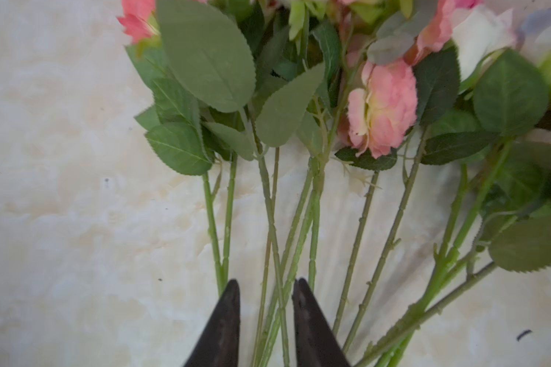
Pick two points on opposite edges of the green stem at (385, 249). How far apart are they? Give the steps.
Physical size ≈ 15.3 cm
Edges: (349, 347), (424, 145)
Size in pixels = √((424 - 349)² + (347 - 145)²) = 215 px
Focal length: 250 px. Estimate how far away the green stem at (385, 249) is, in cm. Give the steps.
Depth = focal length · physical size / size in pixels = 250 · 15.3 / 215 = 17.8 cm
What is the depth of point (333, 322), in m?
0.20
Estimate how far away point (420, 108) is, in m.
0.18
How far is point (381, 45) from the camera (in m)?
0.16
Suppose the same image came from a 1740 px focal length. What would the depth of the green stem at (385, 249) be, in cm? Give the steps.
Depth = focal length · physical size / size in pixels = 1740 · 15.3 / 215 = 123.8 cm
